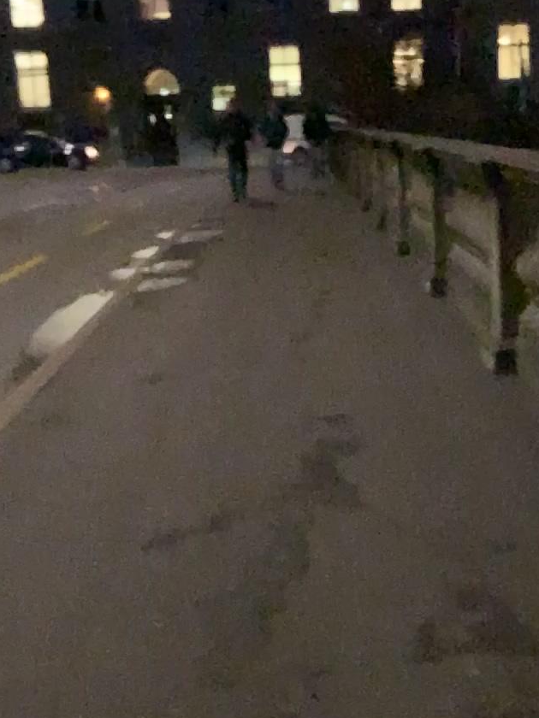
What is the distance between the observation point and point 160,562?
14.4 feet

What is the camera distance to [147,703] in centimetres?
330

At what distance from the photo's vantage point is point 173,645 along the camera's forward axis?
12.0ft

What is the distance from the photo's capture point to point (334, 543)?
441 cm
